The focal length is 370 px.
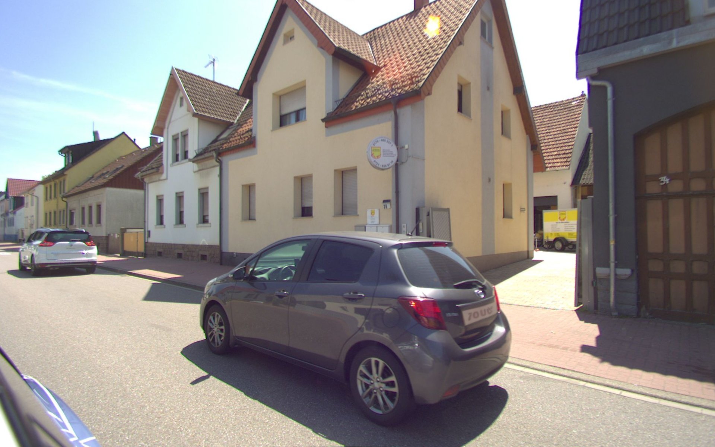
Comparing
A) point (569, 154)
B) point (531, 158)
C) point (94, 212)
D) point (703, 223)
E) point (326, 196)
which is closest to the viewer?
point (703, 223)

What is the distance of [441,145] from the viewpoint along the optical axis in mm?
10177

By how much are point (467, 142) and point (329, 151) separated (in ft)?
13.8

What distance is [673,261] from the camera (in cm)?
614

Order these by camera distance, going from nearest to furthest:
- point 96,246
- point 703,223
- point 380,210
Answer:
point 703,223
point 380,210
point 96,246

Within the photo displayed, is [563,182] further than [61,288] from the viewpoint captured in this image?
Yes

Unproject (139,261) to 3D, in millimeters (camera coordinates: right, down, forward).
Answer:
(-10412, 1864, 18208)

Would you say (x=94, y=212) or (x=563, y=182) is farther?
(x=94, y=212)

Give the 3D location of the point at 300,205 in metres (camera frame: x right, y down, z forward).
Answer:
(-1.69, -0.55, 12.24)

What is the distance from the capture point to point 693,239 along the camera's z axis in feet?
19.5

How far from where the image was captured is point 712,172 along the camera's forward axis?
583 centimetres

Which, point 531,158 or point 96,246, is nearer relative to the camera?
point 96,246

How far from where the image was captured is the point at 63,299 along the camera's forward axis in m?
8.28

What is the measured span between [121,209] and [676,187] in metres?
30.0

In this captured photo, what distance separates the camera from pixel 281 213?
12422mm

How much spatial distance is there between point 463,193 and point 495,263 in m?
8.64

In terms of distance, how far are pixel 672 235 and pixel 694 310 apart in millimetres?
1181

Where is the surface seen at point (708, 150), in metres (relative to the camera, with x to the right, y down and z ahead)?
(5.60, -1.09, 5.84)

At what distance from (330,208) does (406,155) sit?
9.55ft

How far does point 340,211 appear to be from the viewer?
36.0ft

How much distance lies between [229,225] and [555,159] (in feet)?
60.0

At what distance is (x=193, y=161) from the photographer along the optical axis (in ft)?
53.8

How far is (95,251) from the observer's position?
1288 centimetres
